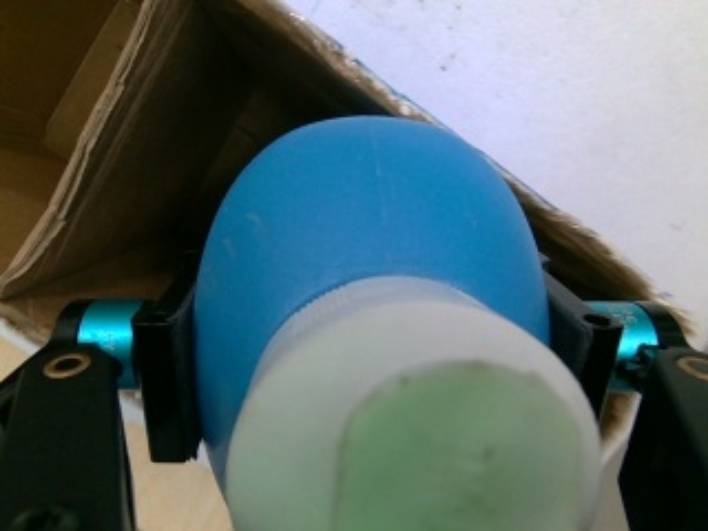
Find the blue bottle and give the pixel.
<363, 266>
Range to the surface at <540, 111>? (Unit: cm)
27.3
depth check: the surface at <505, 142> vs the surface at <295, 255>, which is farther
surface at <505, 142>
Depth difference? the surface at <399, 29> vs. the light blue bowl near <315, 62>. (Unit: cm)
no light blue bowl in this image
